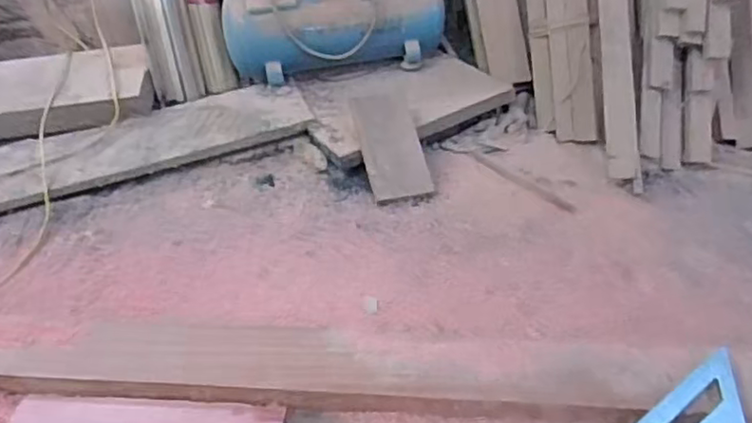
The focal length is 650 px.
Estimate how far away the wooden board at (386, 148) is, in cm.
117.2
